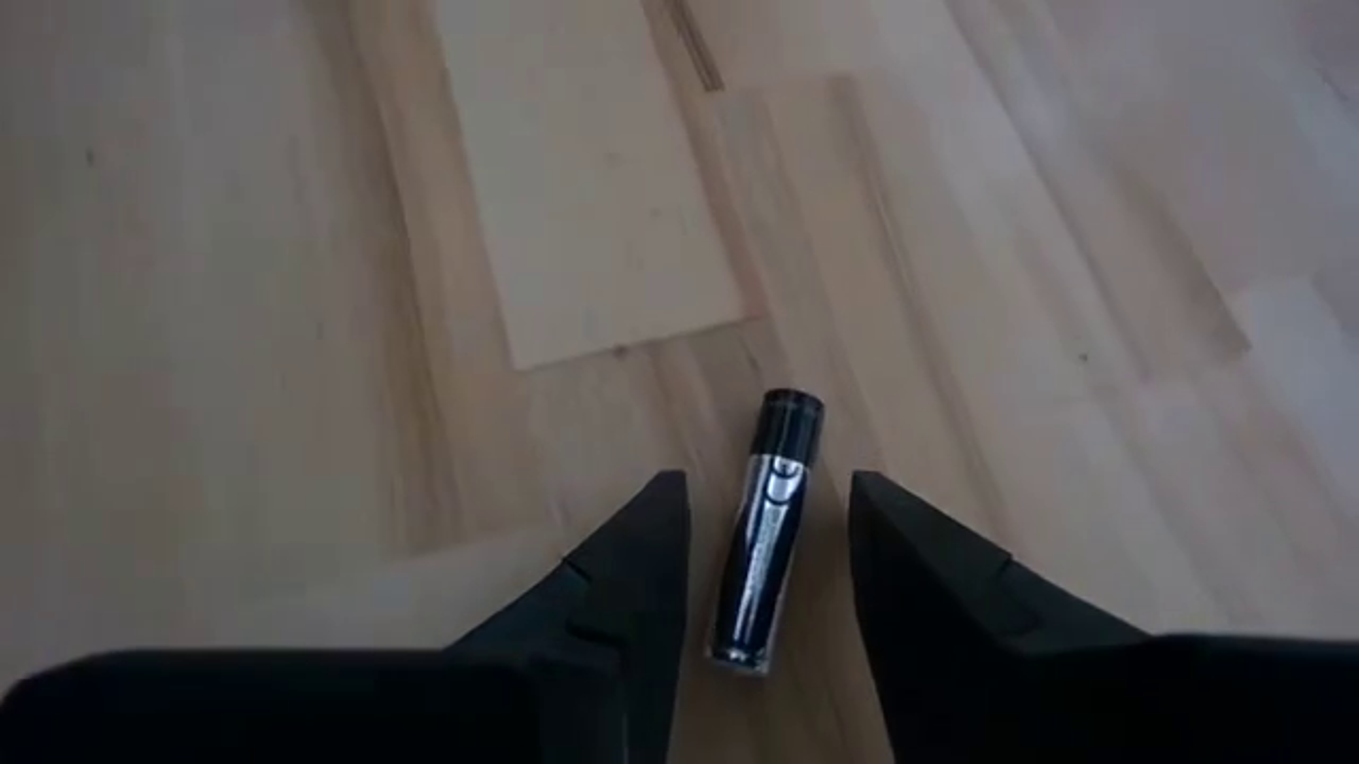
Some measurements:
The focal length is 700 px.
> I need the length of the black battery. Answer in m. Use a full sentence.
The physical length of the black battery comes to roughly 0.043 meters.
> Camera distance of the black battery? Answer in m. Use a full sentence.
From the lens, the black battery is about 0.105 meters away.
